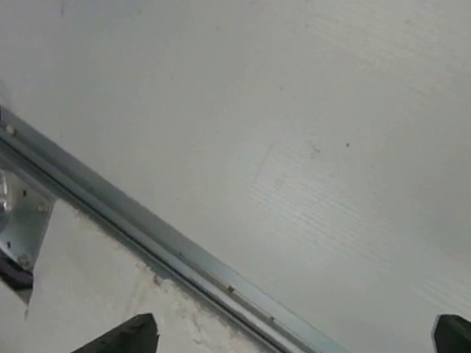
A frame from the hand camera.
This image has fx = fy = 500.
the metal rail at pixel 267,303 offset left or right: left: 2 cm
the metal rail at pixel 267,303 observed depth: 39 cm
